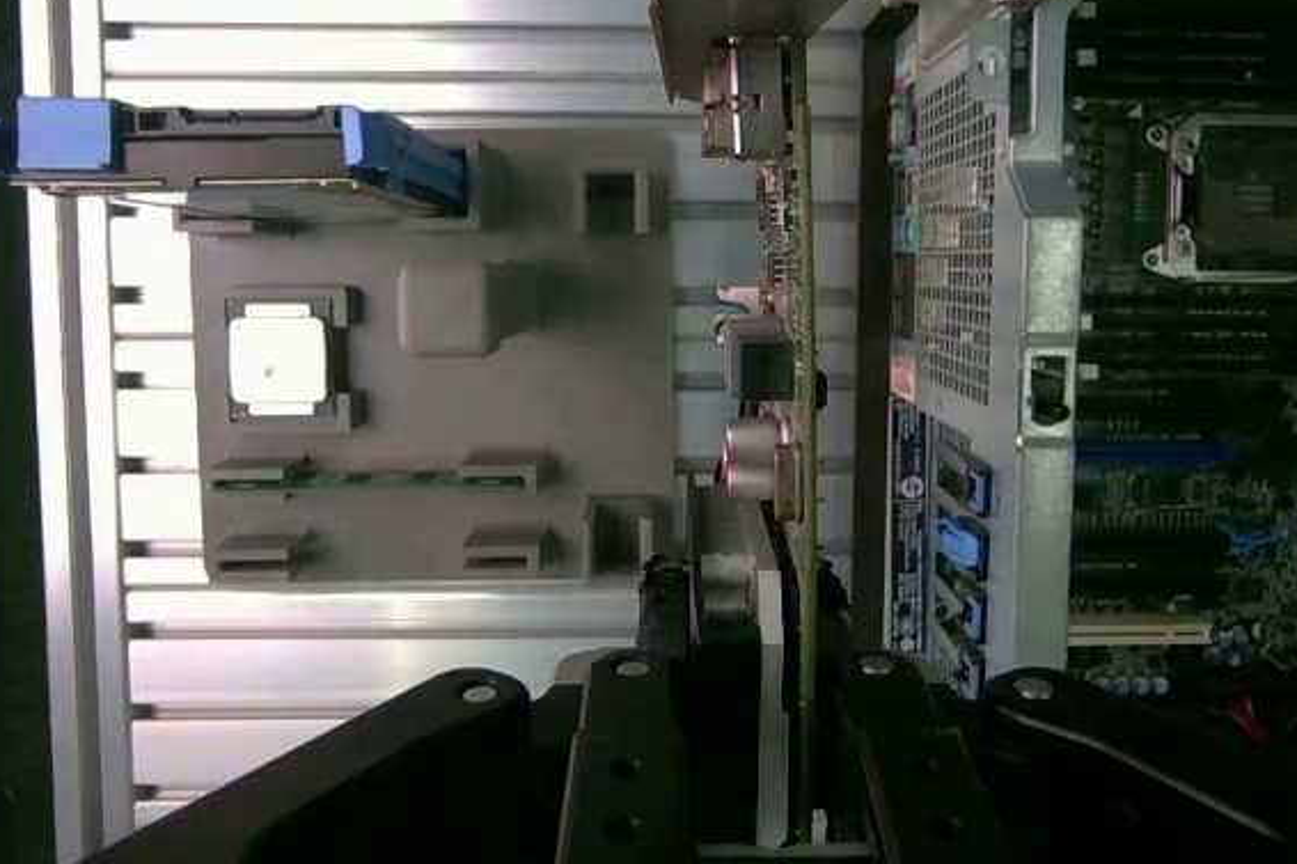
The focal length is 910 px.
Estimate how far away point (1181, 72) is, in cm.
40.0
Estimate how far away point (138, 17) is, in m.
0.409
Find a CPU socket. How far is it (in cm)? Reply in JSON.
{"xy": [1259, 182], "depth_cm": 40.3}
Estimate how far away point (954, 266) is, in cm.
31.9
